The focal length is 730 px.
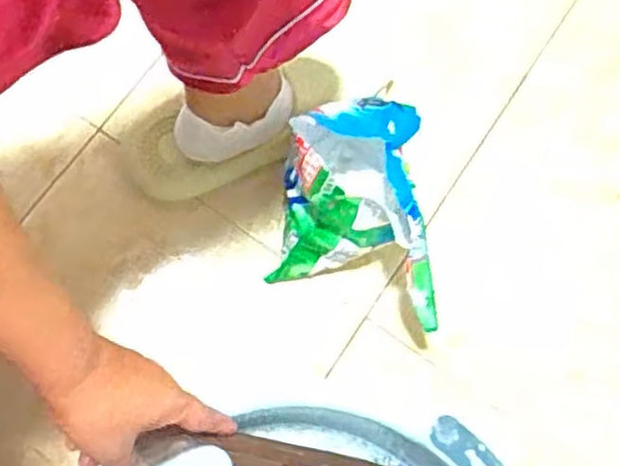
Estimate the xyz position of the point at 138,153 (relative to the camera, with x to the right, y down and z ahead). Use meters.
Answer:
(-0.165, -0.076, 0.699)

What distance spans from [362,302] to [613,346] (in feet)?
0.790

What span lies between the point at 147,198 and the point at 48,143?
0.103m

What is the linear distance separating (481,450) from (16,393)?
1.300 ft

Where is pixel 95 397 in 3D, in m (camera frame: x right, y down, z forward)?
(-0.122, 0.093, 0.408)

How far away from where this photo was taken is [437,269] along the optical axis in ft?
2.297

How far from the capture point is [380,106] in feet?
2.061

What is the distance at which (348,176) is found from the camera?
27.13 inches

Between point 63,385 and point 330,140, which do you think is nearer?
point 63,385

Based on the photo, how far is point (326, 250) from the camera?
659 millimetres

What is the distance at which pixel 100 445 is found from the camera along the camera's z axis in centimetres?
42.8

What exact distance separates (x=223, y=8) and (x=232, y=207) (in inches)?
12.25

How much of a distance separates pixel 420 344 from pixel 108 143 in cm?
35.6

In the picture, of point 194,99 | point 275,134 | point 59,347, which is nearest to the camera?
point 59,347

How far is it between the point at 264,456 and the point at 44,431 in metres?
0.224

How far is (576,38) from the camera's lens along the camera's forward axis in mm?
778

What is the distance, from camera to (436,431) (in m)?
0.534

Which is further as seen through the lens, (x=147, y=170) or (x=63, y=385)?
(x=147, y=170)

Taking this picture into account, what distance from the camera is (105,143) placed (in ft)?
2.298

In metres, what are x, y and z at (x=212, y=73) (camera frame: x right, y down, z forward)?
(-0.066, -0.109, 0.496)

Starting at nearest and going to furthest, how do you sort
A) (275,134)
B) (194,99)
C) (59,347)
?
1. (59,347)
2. (194,99)
3. (275,134)

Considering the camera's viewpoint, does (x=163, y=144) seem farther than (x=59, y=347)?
Yes

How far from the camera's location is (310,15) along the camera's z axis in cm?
51.4
